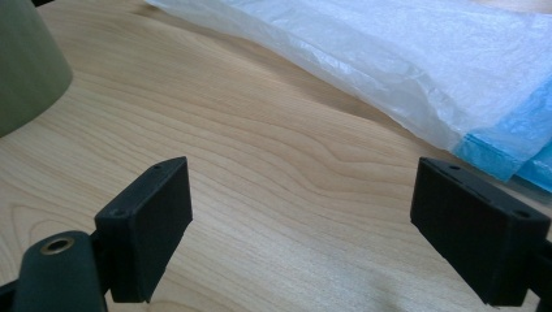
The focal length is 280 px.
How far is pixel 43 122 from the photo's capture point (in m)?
0.24

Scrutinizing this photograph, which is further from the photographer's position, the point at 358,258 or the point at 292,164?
the point at 292,164

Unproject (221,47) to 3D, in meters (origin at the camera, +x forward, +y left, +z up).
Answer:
(0.300, 0.057, 0.115)

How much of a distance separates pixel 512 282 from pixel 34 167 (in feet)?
0.89

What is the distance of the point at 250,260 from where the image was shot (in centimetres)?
13.9

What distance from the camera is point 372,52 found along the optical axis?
0.691ft

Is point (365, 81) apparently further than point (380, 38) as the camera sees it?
No

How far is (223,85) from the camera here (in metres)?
0.25

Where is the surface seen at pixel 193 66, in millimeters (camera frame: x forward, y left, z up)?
(278, 81, 87)

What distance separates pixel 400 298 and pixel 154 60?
302 millimetres

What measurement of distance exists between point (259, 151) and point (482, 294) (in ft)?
0.46

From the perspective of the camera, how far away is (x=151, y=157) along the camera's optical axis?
19.7 centimetres

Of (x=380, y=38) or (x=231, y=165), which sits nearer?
(x=231, y=165)

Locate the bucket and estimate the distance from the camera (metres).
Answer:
(26, 66), 0.235 metres

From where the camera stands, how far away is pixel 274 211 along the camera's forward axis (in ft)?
0.51

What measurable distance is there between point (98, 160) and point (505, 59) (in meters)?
0.32

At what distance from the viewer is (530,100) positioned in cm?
18.7

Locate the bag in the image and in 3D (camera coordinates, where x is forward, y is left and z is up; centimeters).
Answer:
(405, 66), at (19.2, -8.9, 6.1)

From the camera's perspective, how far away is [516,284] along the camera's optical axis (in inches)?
2.66
